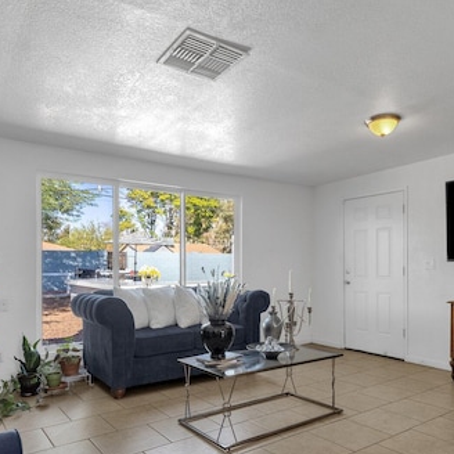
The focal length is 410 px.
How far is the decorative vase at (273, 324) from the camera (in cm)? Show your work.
Opposite edges: (272, 306), (272, 340)
Actual size ≈ 26.1 cm
Size in pixels = 340 - 306 = 34 px
Distance from the camera = focal length · actual size / size in pixels = 410 · 26.1 / 34 = 314.7 cm
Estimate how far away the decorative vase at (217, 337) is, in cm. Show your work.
Opposite edges: (217, 319), (217, 360)
Actual size ≈ 28.6 cm
Size in pixels = 360 - 319 = 41 px
Distance from the camera = focal length · actual size / size in pixels = 410 · 28.6 / 41 = 286.0 cm
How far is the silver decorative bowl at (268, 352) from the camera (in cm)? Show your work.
Opposite edges: (246, 348), (296, 348)
Actual size ≈ 36.8 cm
Size in pixels = 296 - 246 = 50 px
Distance from the camera = focal length · actual size / size in pixels = 410 · 36.8 / 50 = 301.8 cm
